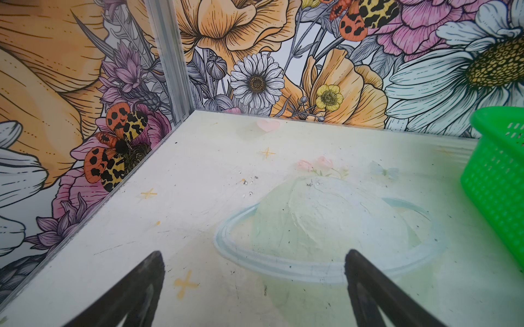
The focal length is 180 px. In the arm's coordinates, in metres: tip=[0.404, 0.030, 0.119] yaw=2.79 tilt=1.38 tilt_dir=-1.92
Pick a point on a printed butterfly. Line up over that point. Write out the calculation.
Printed butterfly: at (104, 162)
Going straight down, the gripper lands at: (253, 325)
Gap right in the image ~ -0.247 m
Gap up in the image ~ 0.196 m
Image right, in the arm's axes = (cos(yaw), sin(yaw)) = (cos(2.79), sin(2.79)) = (-0.939, 0.344)
Image up, in the arm's axes = (-sin(yaw), cos(yaw)) = (-0.344, -0.939)
Move = gap right * image right + gap up * image up = -0.247 * (-0.939, 0.344) + 0.196 * (-0.344, -0.939) = (0.165, -0.269) m
New position = tip + move = (0.404, 0.030) + (0.165, -0.269) = (0.569, -0.239) m
Distance to move = sqrt(0.165**2 + (-0.269)**2) = 0.316 m
Lined up before the move (within 0.02 m)? 0.316 >= 0.02, so no
